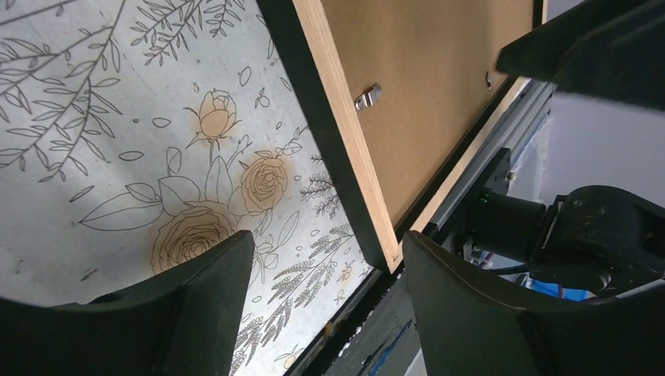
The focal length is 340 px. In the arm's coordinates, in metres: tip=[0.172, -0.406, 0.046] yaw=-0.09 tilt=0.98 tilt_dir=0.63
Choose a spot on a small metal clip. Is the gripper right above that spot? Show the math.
Small metal clip: at (368, 98)
Going straight down, the gripper lands at: (279, 215)
Error right in the image ≈ 0.053 m
Error up in the image ≈ 0.057 m
Image right, in the arm's axes = (cos(yaw), sin(yaw)) = (cos(-0.09), sin(-0.09)) = (0.996, -0.090)
Image up, in the arm's axes = (-sin(yaw), cos(yaw)) = (0.090, 0.996)
Move = error right × image right + error up × image up = 0.053 × (0.996, -0.090) + 0.057 × (0.090, 0.996) = (0.058, 0.052) m
Target = tip + move = (0.172, -0.406) + (0.058, 0.052) = (0.230, -0.354) m
Distance to move = √(0.058² + 0.052²) = 0.078 m
Lined up (within 0.02 m)? 0.078 ≥ 0.02, so no
